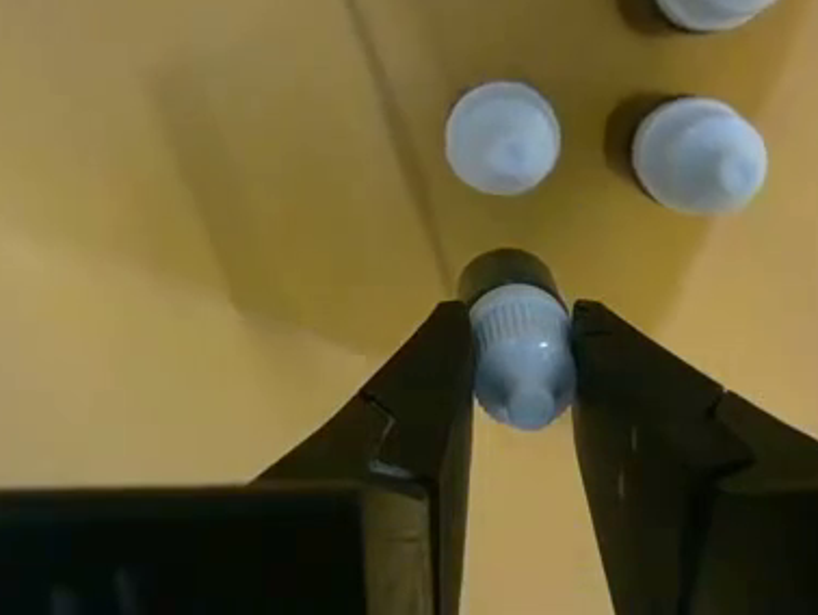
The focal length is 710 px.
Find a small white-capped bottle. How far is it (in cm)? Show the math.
Pixel: (500, 126)
Endpoints: (446, 137), (559, 137)
Size in pixels = 559 − 446 = 113 px
Real size ≈ 1.7 cm
Depth = focal length × real size / size in pixels = 710 × 1.7 / 113 = 10.7 cm
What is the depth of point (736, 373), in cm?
15.2
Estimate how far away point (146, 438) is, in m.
0.16
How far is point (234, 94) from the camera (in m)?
0.14
